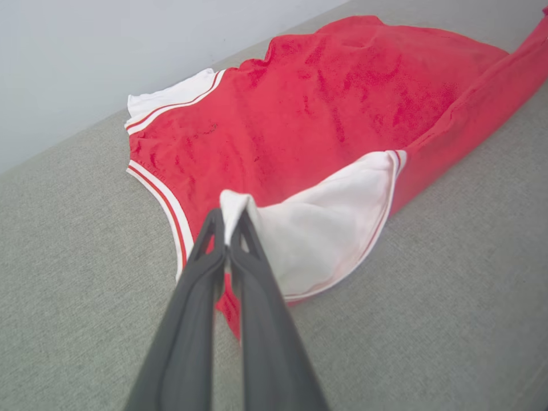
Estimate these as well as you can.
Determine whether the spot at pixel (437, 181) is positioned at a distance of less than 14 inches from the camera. yes
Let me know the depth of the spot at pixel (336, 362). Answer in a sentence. As far as I can tell, the spot at pixel (336, 362) is 7.0 inches from the camera.
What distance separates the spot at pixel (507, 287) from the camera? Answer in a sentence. The distance from the camera to the spot at pixel (507, 287) is 8.0 inches.
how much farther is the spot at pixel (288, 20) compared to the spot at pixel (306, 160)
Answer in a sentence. With the spot at pixel (306, 160) set to zero depth, the spot at pixel (288, 20) sits at 15.2 inches.
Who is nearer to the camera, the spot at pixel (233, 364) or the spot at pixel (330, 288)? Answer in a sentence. Weighing the spot at pixel (233, 364) against the spot at pixel (330, 288) for camera distance, the nearer is the spot at pixel (233, 364).
